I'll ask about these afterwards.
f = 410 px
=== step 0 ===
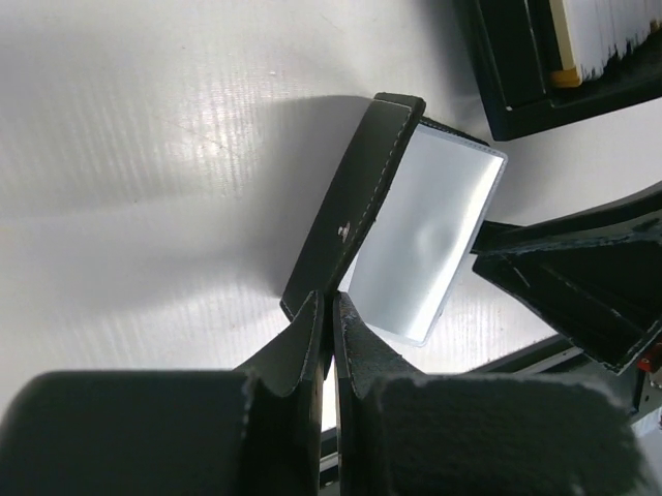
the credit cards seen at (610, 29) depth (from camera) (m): 0.164
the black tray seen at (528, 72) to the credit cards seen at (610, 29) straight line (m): 0.034
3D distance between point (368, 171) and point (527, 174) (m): 0.135
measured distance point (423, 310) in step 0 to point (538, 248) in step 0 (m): 0.063
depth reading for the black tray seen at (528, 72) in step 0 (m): 0.171
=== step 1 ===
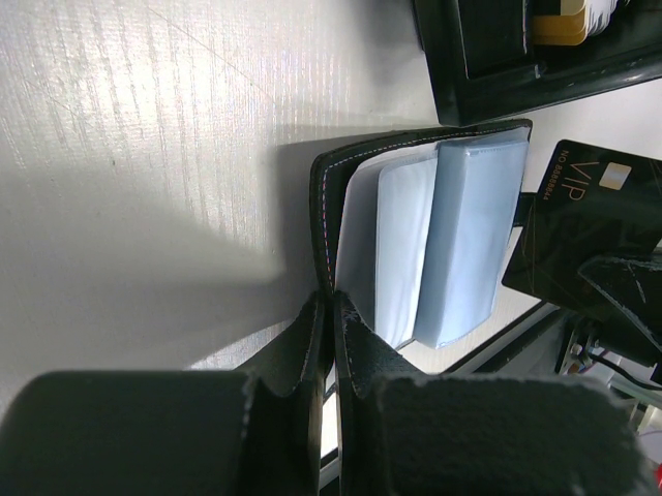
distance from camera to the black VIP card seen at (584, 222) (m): 0.209
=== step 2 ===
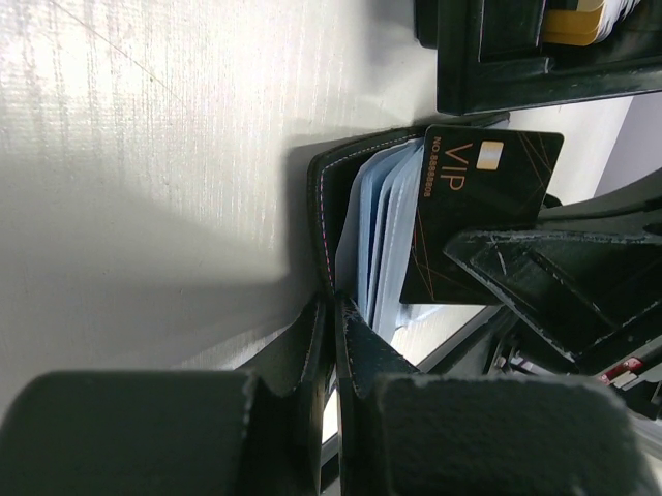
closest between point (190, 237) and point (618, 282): point (190, 237)
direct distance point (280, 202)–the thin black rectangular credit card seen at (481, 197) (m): 0.082
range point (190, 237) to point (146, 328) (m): 0.024
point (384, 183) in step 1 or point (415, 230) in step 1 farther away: point (415, 230) in step 1
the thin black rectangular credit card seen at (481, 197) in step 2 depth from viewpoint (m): 0.154
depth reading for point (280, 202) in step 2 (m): 0.111
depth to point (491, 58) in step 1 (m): 0.116
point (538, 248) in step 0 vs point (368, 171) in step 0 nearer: point (368, 171) in step 0
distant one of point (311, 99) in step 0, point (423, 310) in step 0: point (423, 310) in step 0
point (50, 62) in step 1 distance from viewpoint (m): 0.081
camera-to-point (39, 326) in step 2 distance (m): 0.076
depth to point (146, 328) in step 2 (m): 0.094
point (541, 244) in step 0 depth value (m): 0.187
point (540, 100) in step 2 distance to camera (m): 0.107
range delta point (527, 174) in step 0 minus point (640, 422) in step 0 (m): -0.159
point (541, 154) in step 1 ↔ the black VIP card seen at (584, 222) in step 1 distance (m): 0.056
